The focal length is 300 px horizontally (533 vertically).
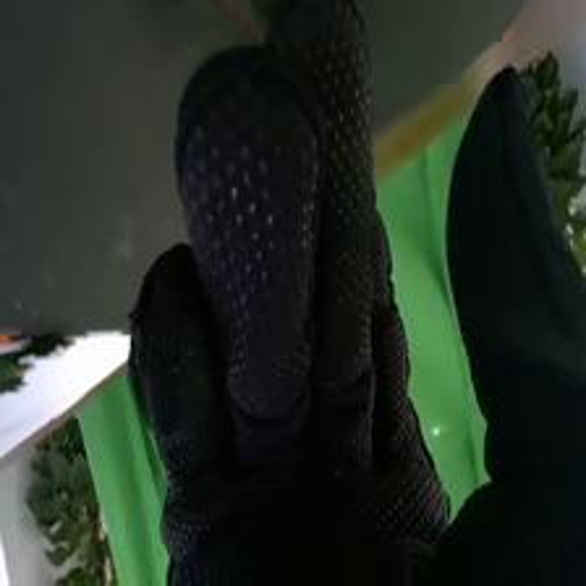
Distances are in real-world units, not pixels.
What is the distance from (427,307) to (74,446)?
290.1 centimetres

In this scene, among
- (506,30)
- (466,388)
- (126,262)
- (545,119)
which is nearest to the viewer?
(126,262)

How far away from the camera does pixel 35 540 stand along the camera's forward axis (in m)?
2.401

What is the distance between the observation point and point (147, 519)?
134.2 centimetres

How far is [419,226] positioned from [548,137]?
1811 millimetres

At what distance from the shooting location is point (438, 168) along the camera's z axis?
1.205 meters

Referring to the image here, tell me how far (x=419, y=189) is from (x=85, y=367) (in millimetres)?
1196

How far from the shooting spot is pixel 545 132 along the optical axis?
7.296ft

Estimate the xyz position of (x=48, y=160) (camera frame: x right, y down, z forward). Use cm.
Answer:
(-10.4, -3.1, 12.4)

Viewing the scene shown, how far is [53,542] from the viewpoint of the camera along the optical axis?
247.1 cm

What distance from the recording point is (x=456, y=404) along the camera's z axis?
3.783ft

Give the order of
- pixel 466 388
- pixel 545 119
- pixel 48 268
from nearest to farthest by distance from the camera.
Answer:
pixel 48 268
pixel 466 388
pixel 545 119

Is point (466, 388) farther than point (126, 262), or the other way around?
point (466, 388)

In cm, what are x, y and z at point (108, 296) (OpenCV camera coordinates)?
(-15.2, 0.3, 23.9)

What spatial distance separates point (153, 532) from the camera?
52.61 inches

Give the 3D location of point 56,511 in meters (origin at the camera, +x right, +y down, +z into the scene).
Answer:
(-2.023, 1.047, 2.475)

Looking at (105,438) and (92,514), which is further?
(92,514)

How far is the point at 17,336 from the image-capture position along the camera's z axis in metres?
0.205

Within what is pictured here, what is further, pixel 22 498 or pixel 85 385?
pixel 22 498

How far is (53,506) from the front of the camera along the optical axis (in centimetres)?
247.8

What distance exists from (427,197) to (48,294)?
4.129ft

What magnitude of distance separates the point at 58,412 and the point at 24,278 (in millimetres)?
284

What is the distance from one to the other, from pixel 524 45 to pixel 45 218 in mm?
472
